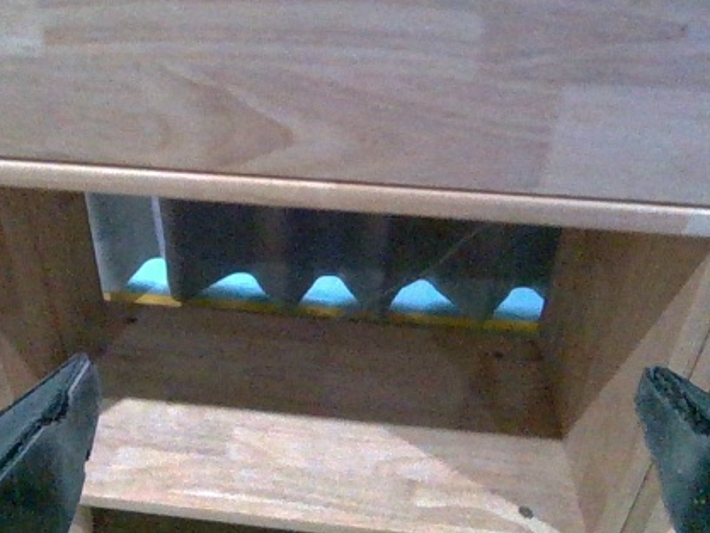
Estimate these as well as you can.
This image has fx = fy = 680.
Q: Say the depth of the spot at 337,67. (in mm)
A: About 381 mm
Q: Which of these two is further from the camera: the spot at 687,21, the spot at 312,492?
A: The spot at 312,492
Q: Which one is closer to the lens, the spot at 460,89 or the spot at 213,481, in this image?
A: The spot at 460,89
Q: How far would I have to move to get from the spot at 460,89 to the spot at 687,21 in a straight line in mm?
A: About 119 mm
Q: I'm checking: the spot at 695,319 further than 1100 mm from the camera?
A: No
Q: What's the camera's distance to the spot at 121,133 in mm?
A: About 416 mm
